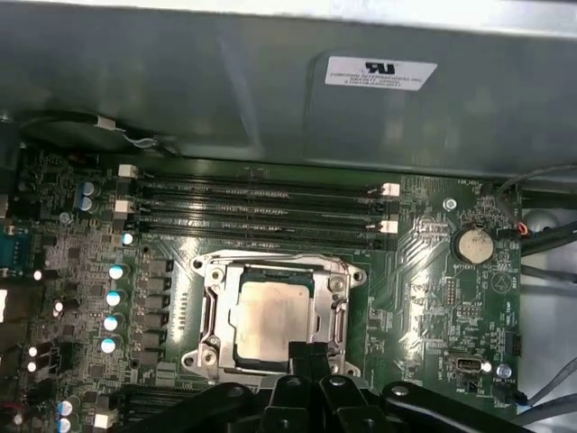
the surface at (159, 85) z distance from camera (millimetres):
126
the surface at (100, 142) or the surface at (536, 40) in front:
surface at (536, 40)
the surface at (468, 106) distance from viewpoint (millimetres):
122
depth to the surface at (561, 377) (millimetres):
162
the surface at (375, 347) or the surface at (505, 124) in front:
surface at (505, 124)
